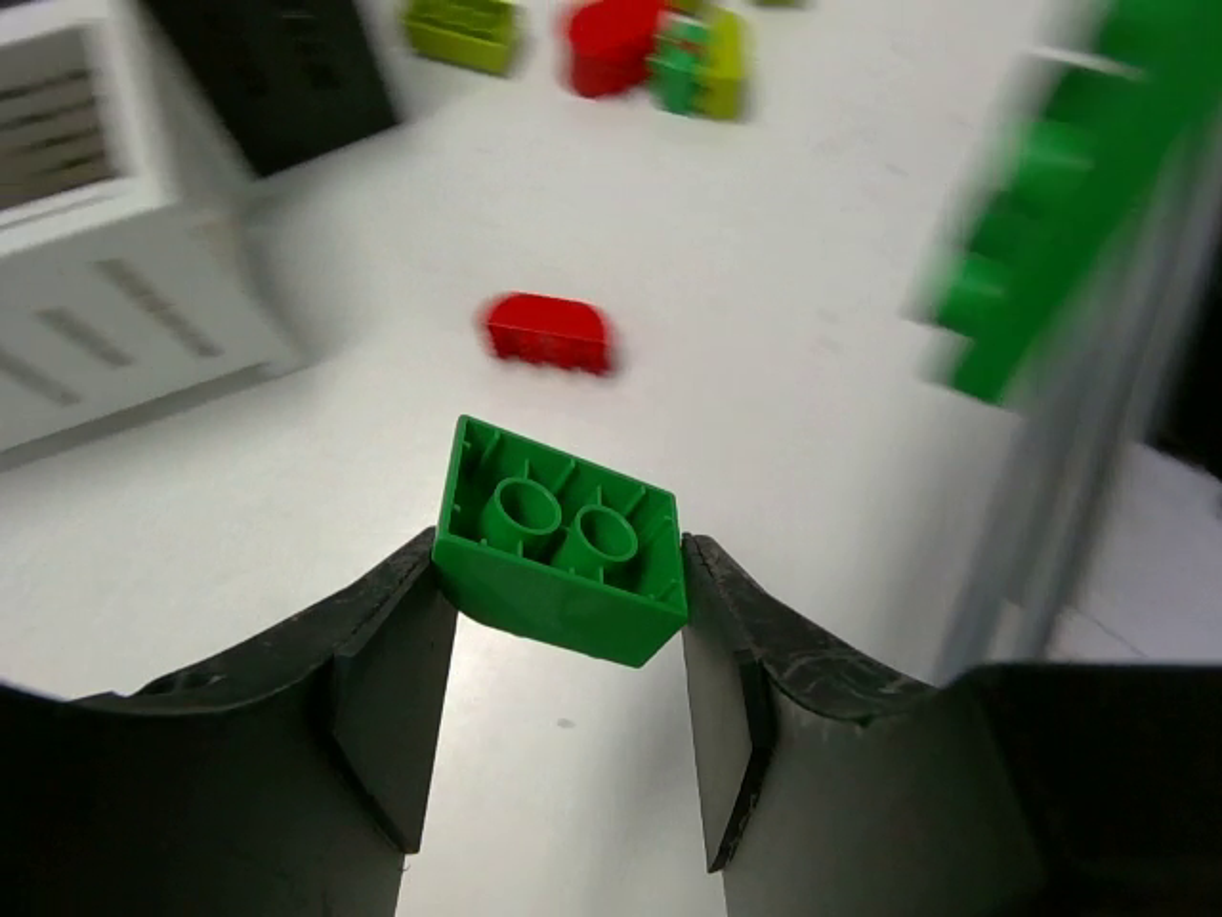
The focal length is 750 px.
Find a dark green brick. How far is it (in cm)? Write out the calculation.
Position in the image: (558, 541)
Opposite edges: (529, 636), (594, 465)
Apparent size = √((594 − 529)² + (636 − 465)²) = 183 px
Actual size ≈ 3.5 cm
Depth = focal length × actual size / apparent size = 750 × 3.5 / 183 = 14.3 cm
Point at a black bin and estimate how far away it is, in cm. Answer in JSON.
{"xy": [289, 79], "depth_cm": 35.8}
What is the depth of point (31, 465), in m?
0.357
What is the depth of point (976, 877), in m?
0.038
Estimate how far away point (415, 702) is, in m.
0.112
